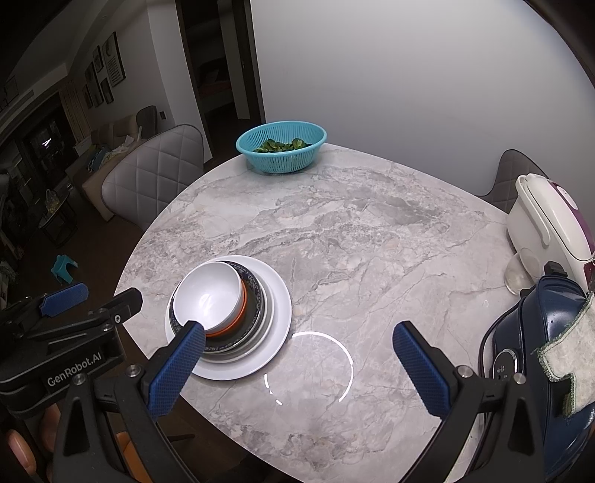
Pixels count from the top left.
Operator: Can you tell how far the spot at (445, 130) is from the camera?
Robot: Around 74.0cm.
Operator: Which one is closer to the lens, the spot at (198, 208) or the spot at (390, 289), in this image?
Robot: The spot at (390, 289).
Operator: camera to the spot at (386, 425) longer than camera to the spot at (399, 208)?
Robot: No.
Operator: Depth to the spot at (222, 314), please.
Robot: Around 30.9cm.
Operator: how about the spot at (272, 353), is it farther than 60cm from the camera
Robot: No.
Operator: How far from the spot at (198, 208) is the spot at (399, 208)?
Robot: Around 50.2cm.
